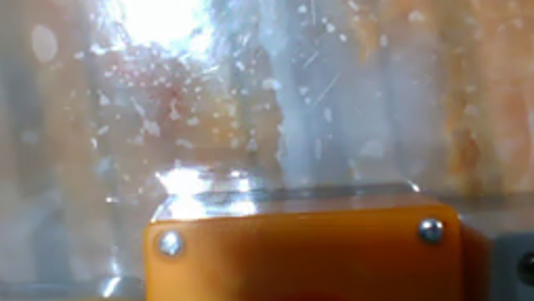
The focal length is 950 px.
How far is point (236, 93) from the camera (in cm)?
29.8
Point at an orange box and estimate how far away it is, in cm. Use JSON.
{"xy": [263, 266], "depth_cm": 23.5}
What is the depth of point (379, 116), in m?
0.297
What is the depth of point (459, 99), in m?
0.296
